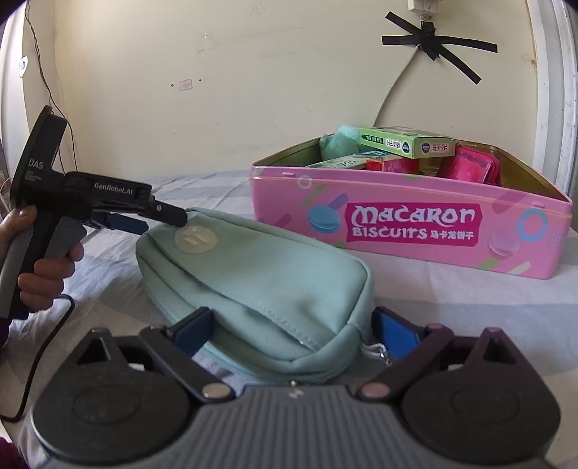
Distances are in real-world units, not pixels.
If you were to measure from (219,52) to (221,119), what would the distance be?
0.153 m

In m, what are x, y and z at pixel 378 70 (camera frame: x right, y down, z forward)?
(0.149, -0.326, 0.393)

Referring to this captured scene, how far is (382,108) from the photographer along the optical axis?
1.415 feet

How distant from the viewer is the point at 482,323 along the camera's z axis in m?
0.141

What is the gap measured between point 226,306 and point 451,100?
1.685 feet

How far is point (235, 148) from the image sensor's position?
0.544m

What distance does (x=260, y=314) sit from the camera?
0.126 m

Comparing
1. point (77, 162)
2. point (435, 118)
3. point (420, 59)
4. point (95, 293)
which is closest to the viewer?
point (95, 293)

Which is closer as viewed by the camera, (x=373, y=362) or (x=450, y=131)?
(x=373, y=362)

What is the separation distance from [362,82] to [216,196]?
1.091 ft

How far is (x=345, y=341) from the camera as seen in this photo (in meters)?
0.113

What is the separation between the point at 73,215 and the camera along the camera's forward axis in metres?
0.179

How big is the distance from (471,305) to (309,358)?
12.7 cm

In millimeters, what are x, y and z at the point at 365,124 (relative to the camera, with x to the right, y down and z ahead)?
(131, -237, 456)

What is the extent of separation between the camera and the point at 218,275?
0.152m

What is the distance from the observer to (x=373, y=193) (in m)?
0.196

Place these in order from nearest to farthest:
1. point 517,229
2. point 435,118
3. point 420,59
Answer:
point 517,229, point 420,59, point 435,118

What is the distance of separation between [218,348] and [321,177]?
0.149m

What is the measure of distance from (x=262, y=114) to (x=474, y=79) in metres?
0.430

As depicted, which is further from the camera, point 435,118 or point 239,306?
point 435,118

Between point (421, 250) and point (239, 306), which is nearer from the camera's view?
point (239, 306)

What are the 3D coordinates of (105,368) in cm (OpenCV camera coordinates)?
(-5.2, 3.2, 5.4)

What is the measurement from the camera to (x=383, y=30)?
0.344 meters
